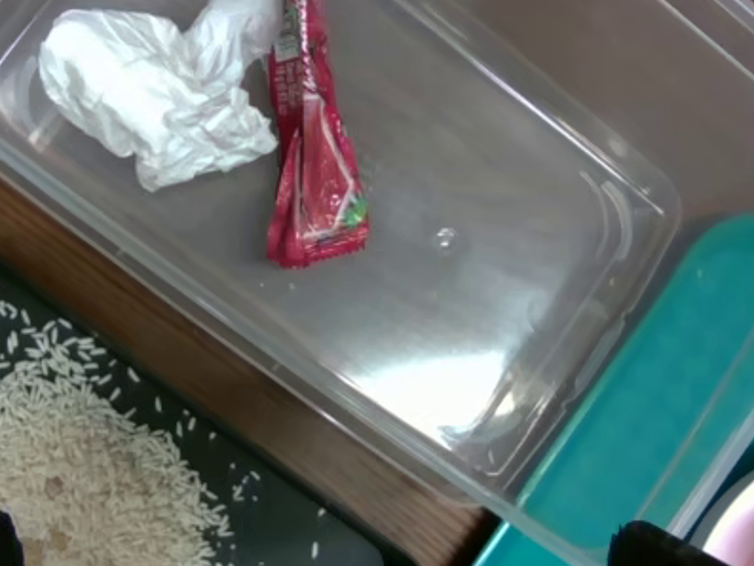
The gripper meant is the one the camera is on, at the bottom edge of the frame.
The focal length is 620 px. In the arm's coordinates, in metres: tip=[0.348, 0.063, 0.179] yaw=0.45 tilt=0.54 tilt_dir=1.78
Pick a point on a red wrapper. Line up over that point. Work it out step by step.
Red wrapper: at (321, 221)
Going straight down, the gripper lands at: (257, 430)
Offset right in the picture ~ 0.024 m
Offset up in the picture ~ 0.089 m
Picture right, in the arm's axes = (cos(yaw), sin(yaw)) = (cos(0.45), sin(0.45)) = (0.900, 0.435)
Picture up, in the arm's axes = (-sin(yaw), cos(yaw)) = (-0.435, 0.900)
Move = offset right * picture right + offset up * picture up = 0.024 * (0.900, 0.435) + 0.089 * (-0.435, 0.900) = (-0.017, 0.091) m
Target = tip + move = (0.348, 0.063) + (-0.017, 0.091) = (0.331, 0.154) m
Distance to move = sqrt((-0.017)**2 + 0.091**2) = 0.093 m
Lined up to begin with (within 0.02 m)? 0.093 >= 0.02, so no
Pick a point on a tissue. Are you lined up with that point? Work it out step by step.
Tissue: at (139, 78)
Going straight down, the gripper lands at: (257, 430)
Offset right in the picture ~ -0.047 m
Offset up in the picture ~ 0.131 m
Picture right, in the arm's axes = (cos(yaw), sin(yaw)) = (cos(0.45), sin(0.45)) = (0.900, 0.435)
Picture up, in the arm's axes = (-sin(yaw), cos(yaw)) = (-0.435, 0.900)
Move = offset right * picture right + offset up * picture up = -0.047 * (0.900, 0.435) + 0.131 * (-0.435, 0.900) = (-0.099, 0.097) m
Target = tip + move = (0.348, 0.063) + (-0.099, 0.097) = (0.249, 0.160) m
Distance to move = sqrt((-0.099)**2 + 0.097**2) = 0.139 m
Lined up (within 0.02 m)? 0.139 >= 0.02, so no
